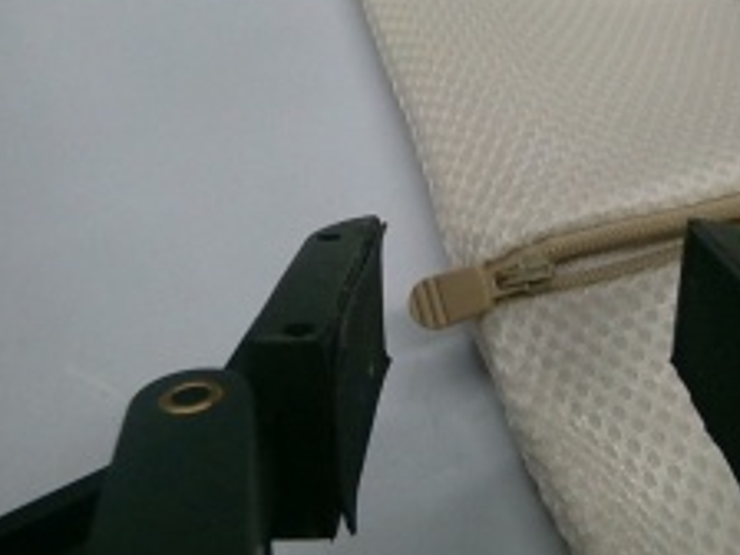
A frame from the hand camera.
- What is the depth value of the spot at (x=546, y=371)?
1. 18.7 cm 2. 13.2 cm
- 2. 13.2 cm
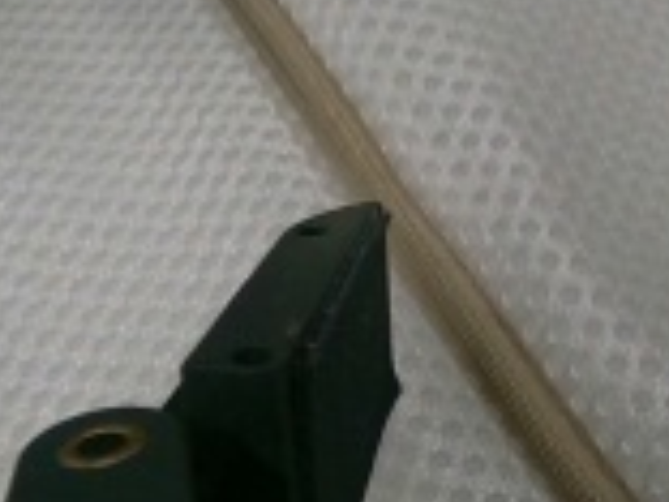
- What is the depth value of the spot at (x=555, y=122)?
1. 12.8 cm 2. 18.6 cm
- 1. 12.8 cm
